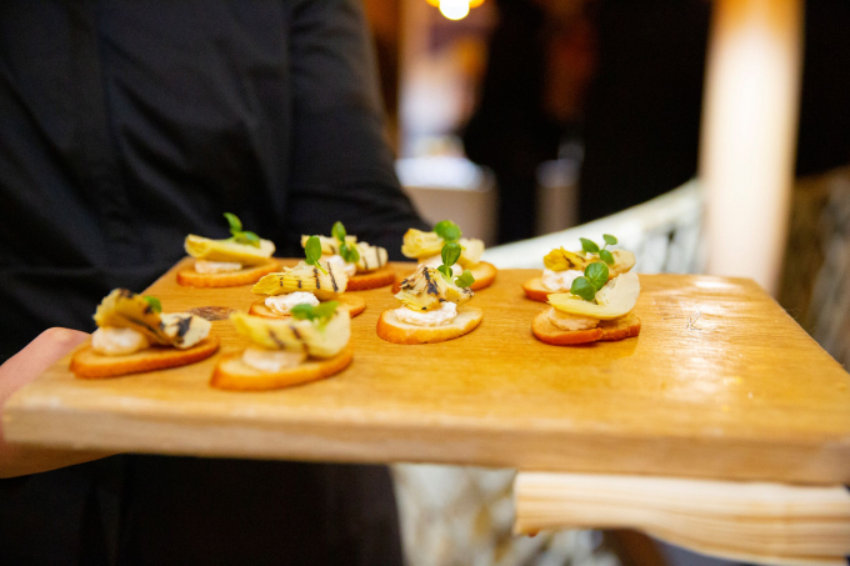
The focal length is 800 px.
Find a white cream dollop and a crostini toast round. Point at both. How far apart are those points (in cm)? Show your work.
White cream dollop: pixel (271, 359), depth: about 33.9 cm
Crostini toast round: pixel (138, 360), depth: about 34.1 cm
Gap in the image plane: about 5.7 cm
Depth gap = 34.1 - 33.9 = 0.2 cm
Straight-line distance = sqrt(gap in the image plane^2 + depth gap^2) = sqrt(5.7^2 + 0.2^2) = 5.7 cm
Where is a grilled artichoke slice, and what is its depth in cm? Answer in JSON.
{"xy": [296, 332], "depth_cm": 33.5}
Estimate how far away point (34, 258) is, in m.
0.488
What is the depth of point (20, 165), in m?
0.470
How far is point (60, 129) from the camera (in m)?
0.480
